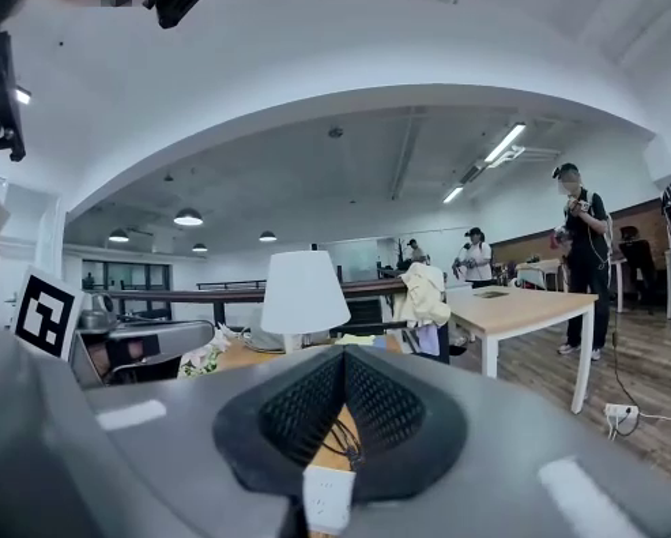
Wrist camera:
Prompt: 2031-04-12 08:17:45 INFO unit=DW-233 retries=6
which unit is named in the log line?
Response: the unit is DW-233.

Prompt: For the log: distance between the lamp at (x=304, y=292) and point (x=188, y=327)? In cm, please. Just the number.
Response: 25.3

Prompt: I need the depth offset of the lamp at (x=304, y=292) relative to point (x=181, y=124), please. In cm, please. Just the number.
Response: -78.3

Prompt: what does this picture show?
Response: a gripper's view of an open workroom with a white-shaded lamp, a wooden-topped table and a few people standing in the background.

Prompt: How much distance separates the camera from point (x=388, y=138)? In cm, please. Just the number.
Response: 314.6

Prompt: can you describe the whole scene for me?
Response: it's a wide, fisheye-style view of a bright indoor workspace with white walls and a wood-look floor, with a dark gripper filling the foreground. a white-shaded lamp stands in the middle, with a cluttered desk behind the gripper and a light wooden table to the right. a few people are standing further back, and lights hang from the ceiling.

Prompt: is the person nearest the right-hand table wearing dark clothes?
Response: yes, they're dressed in dark clothes.

